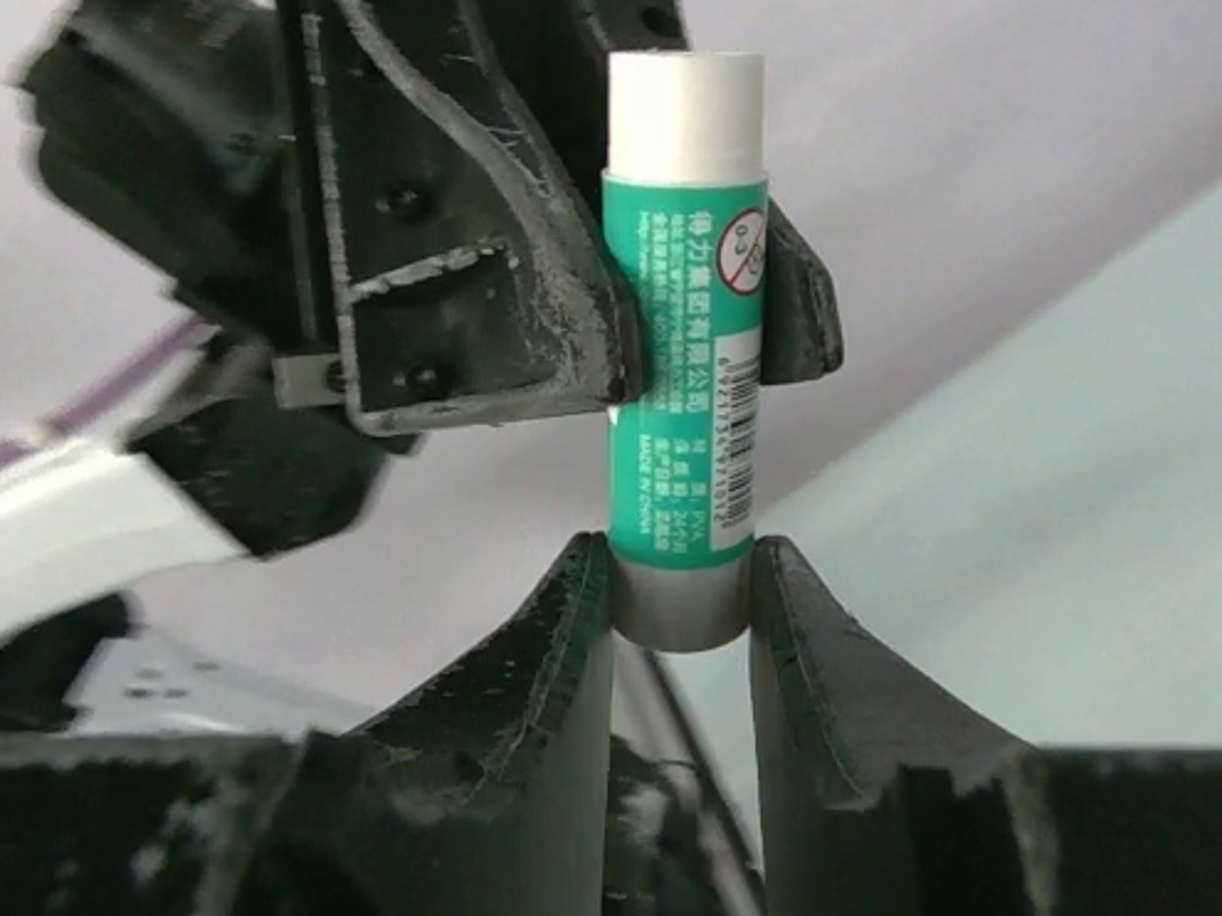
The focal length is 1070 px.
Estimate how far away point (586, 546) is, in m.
0.14
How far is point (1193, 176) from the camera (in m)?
0.82
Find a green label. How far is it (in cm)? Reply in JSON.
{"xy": [680, 230], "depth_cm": 11.5}
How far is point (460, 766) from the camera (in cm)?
7.2
